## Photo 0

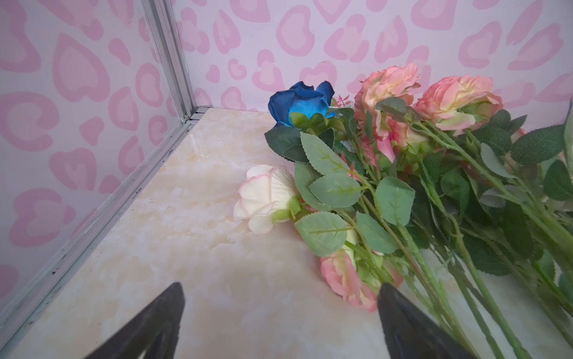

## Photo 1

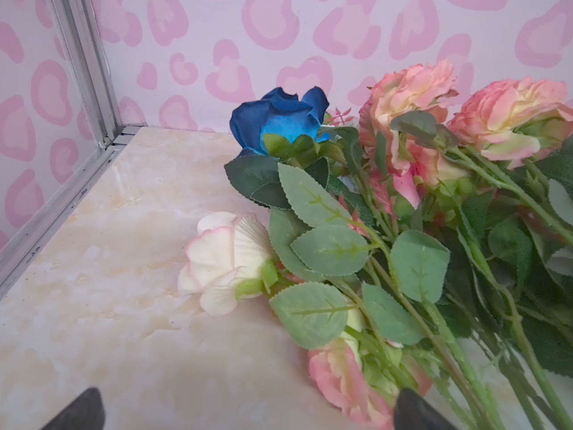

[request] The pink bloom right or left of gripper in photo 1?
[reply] Right.
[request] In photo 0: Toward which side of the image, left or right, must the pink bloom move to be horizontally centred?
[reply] Left.
